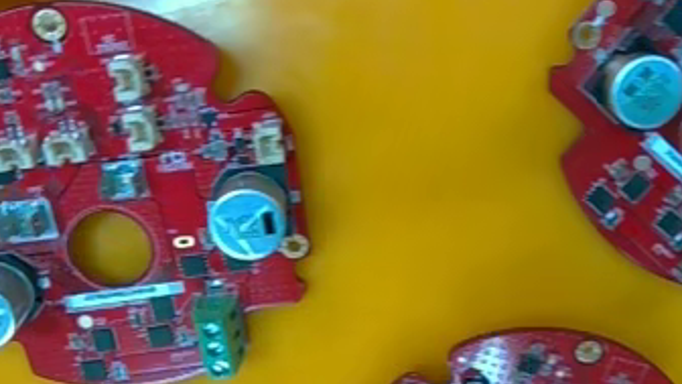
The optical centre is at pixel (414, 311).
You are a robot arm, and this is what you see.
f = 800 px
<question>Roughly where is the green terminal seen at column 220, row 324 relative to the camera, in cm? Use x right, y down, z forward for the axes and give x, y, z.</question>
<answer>(-4.5, 0.3, 18.3)</answer>
